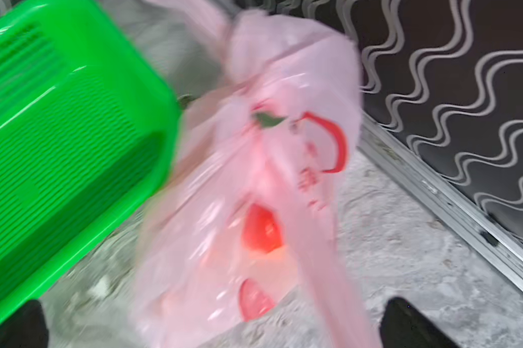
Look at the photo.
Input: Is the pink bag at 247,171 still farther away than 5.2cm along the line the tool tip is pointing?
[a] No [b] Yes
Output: [b] Yes
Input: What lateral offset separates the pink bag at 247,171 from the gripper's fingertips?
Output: 0.017m to the right
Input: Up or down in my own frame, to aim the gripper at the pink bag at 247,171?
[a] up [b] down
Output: [b] down
